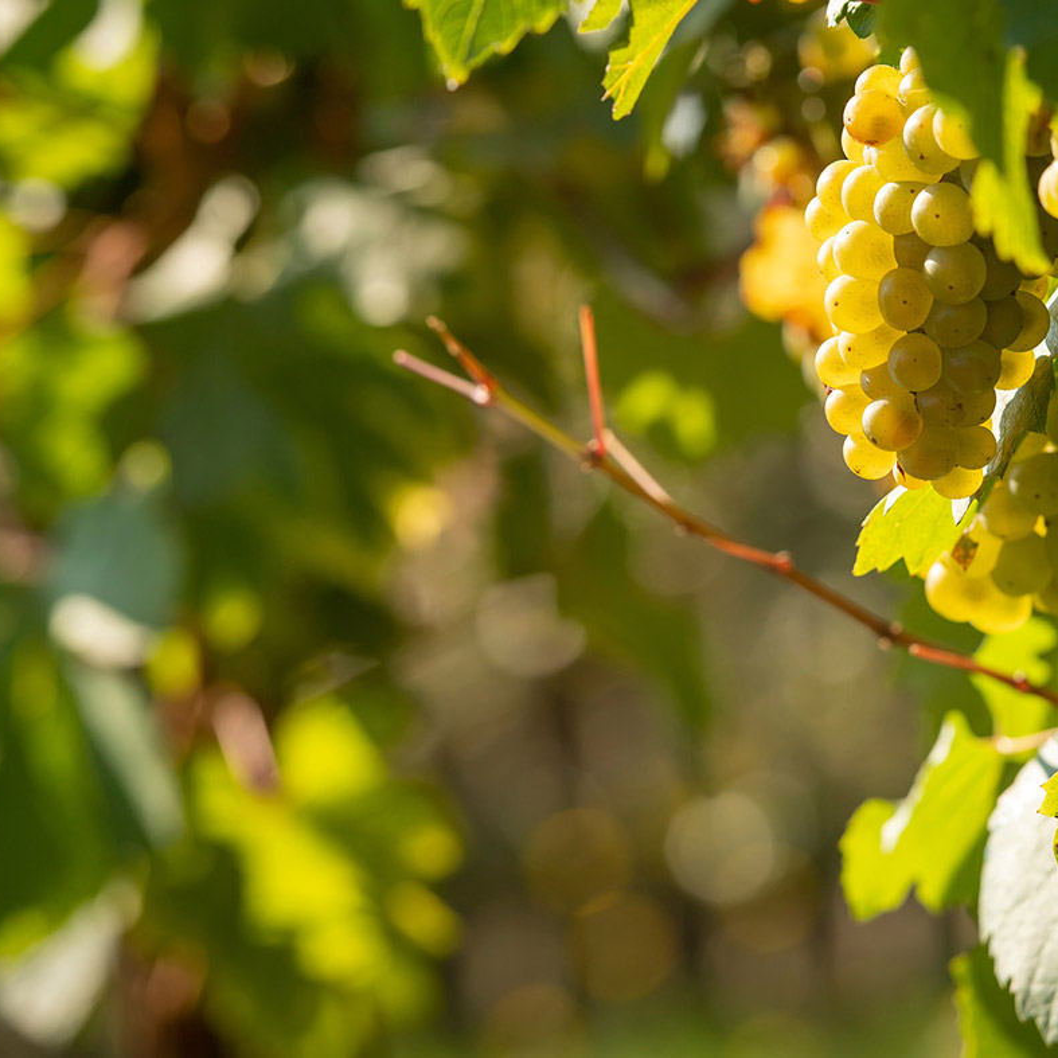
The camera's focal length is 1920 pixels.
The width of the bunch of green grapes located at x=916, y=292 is 7cm.
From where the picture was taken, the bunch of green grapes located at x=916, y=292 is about 59cm away.
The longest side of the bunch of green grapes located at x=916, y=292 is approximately 13cm.
